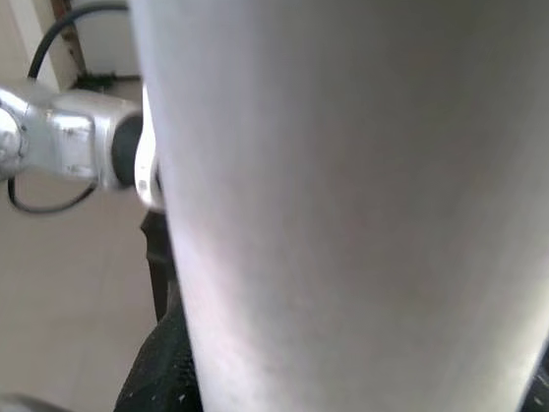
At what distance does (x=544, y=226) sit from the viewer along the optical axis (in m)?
0.047

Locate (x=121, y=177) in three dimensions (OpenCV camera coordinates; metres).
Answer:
(-0.098, -0.018, 0.256)

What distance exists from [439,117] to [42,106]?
265 mm

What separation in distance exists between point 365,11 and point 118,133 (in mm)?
229

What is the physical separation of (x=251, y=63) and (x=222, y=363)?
0.044 metres

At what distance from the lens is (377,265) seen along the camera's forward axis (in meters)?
0.048

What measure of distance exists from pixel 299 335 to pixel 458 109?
3.4 centimetres

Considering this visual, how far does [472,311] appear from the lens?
1.97 inches

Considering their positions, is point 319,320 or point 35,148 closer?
point 319,320

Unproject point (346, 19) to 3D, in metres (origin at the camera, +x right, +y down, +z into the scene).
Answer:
(0.007, -0.018, 0.039)

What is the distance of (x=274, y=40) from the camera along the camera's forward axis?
4.1 cm

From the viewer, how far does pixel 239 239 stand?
0.169 feet

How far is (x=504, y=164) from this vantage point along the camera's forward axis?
0.043 m

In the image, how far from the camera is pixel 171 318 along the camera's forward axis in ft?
0.245

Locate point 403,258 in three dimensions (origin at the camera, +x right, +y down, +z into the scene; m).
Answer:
(0.015, 0.006, 0.047)

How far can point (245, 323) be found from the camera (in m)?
0.056

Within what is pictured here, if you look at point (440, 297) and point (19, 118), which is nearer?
point (440, 297)

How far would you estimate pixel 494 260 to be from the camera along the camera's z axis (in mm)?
47

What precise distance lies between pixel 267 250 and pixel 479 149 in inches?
1.07

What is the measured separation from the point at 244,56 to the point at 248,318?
3.4 centimetres

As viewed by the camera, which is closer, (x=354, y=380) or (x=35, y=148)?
(x=354, y=380)
